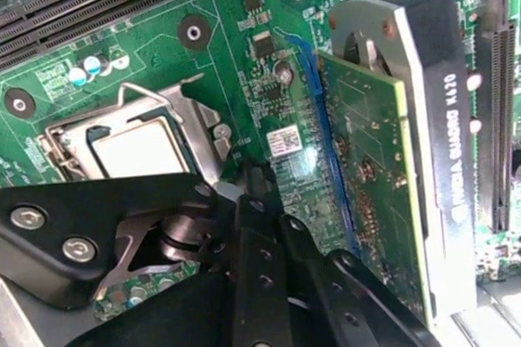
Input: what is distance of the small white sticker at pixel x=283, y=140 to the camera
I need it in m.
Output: ~0.153 meters
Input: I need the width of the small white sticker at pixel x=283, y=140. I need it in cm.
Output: ~1.3 centimeters
